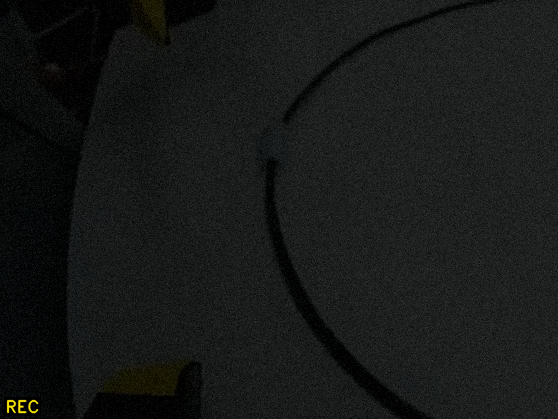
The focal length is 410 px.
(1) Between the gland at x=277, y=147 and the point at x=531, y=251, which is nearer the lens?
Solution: Comparing how far the point at x=531, y=251 and the gland at x=277, y=147 are from the camera, the nearer is the point at x=531, y=251.
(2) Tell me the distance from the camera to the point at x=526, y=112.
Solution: The point at x=526, y=112 lies at roughly 25 cm from the camera.
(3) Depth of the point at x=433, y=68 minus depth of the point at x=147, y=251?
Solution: The camera's distance to the point at x=433, y=68 is greater than its distance to the point at x=147, y=251 by 6 cm.
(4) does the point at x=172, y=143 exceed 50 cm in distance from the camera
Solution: Nope
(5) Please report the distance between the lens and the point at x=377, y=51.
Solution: The picture puts the point at x=377, y=51 at a depth of 34 cm.
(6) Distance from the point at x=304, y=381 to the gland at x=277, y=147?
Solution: Measured point to point, the gland at x=277, y=147 and the point at x=304, y=381 are 15 cm apart.
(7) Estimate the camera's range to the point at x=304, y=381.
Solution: In camera coordinates, the point at x=304, y=381 has a depth of 17 cm.
